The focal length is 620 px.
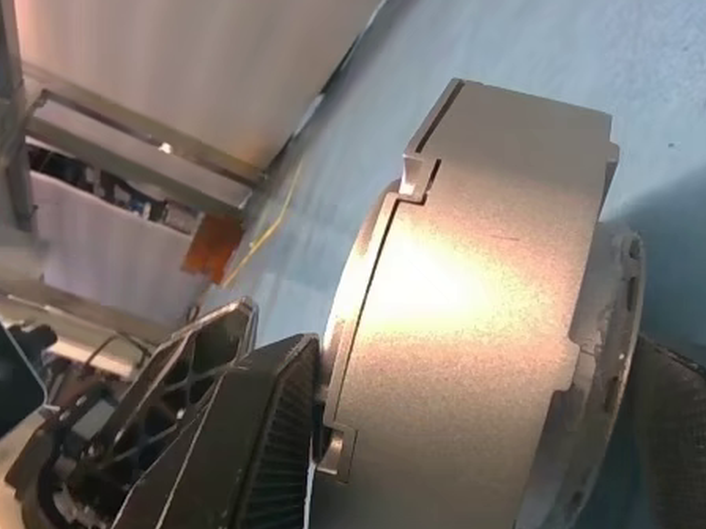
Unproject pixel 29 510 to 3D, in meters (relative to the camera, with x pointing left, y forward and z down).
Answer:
(0.111, 0.217, 0.085)

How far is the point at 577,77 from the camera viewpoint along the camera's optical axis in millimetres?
212

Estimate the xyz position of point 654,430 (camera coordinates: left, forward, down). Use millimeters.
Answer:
(-45, 89, 25)

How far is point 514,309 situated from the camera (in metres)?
0.084

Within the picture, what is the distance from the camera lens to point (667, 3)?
0.179 m

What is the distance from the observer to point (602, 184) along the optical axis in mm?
92

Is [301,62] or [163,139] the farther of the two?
[163,139]

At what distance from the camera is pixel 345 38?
2.518ft

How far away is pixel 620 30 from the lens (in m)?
0.198

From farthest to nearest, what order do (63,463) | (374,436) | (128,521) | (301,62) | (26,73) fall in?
(26,73) > (301,62) > (63,463) > (374,436) > (128,521)

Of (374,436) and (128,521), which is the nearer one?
(128,521)

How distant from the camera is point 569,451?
0.089m

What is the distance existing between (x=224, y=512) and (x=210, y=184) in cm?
104.3

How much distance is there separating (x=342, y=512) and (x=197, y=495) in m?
0.031

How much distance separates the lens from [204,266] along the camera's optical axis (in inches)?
41.15

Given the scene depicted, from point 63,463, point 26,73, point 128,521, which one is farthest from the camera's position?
point 26,73

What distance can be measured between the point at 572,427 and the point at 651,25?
147 mm

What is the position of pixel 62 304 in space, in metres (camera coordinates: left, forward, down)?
(0.425, 0.937, 0.060)

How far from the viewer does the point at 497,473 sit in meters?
0.081

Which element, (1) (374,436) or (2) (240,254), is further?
(2) (240,254)

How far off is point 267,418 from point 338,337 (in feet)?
0.070

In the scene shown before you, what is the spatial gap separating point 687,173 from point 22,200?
1160 mm
